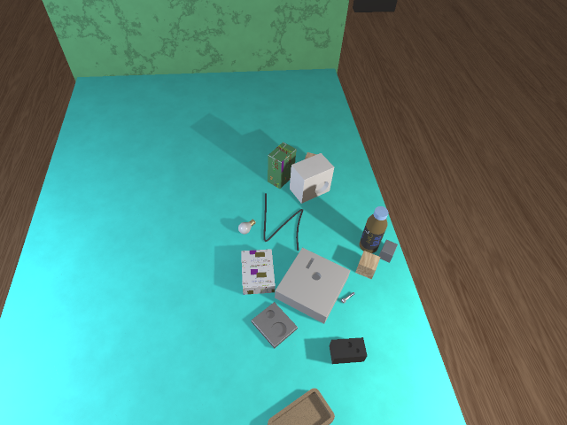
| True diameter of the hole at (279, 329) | 3 cm |
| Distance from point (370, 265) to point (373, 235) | 7 cm |
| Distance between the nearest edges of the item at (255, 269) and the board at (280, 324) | 3 cm |
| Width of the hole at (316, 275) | 2 cm |
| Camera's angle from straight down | 38 degrees |
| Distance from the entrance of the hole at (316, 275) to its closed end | 1 cm |
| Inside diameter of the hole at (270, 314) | 2 cm |
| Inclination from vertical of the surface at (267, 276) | 90 degrees |
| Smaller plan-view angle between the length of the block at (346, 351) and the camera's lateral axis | 5 degrees |
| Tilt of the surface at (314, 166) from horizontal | 0 degrees |
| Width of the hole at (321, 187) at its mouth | 4 cm |
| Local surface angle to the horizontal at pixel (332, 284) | 0 degrees |
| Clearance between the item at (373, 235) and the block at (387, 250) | 1 cm |
